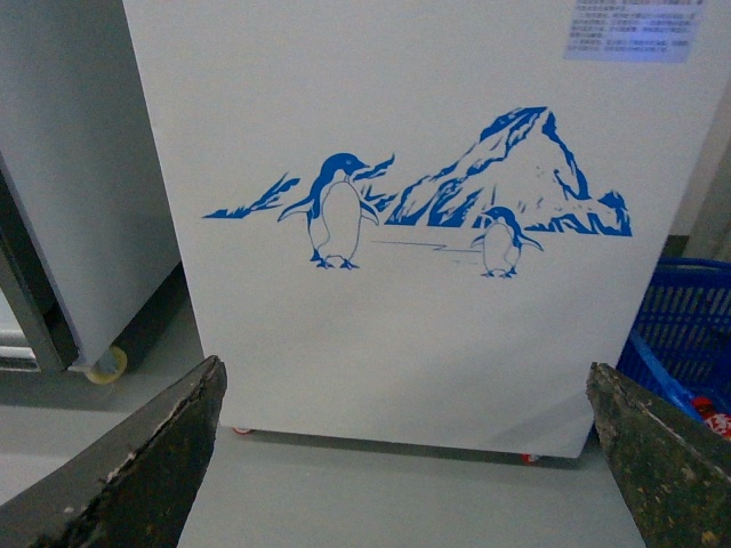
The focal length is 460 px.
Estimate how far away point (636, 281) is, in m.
0.451
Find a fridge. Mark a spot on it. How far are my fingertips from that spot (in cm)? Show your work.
Where the fingertips would meet: at (405, 376), depth ≈ 10.2 cm
Fridge: at (425, 194), depth ≈ 42.4 cm
Forward = object depth − fingertip depth = 42.4 − 10.2 = 32.2 cm
Right of the fingertips ≈ 4.7 cm
Down from the fingertips ≈ -10.1 cm
Straight-line distance = √(forward² + right² + down²) = √(32.2² + 4.7² + (-10.1)²) = 34.1 cm
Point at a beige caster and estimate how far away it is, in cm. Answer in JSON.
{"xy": [110, 368], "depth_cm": 74.7}
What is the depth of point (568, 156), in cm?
39.4
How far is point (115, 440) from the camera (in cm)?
7.1
